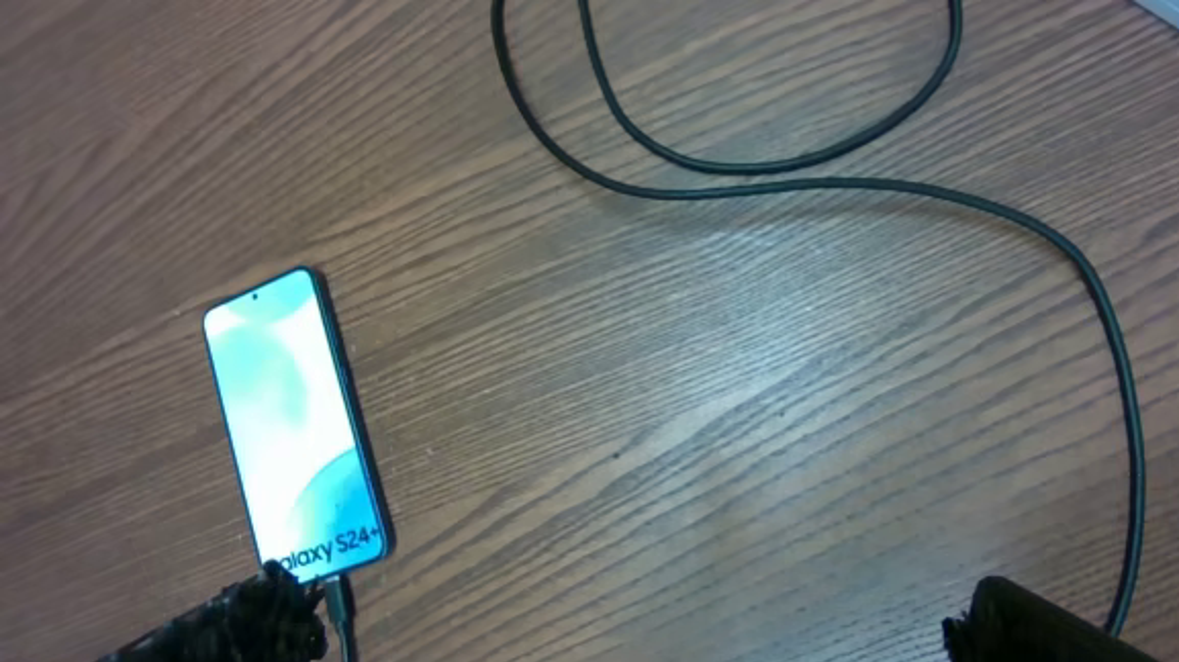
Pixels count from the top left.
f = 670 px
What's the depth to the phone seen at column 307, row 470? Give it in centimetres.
That's 33.7 centimetres.

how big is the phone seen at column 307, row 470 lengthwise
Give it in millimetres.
Probably 156 millimetres.

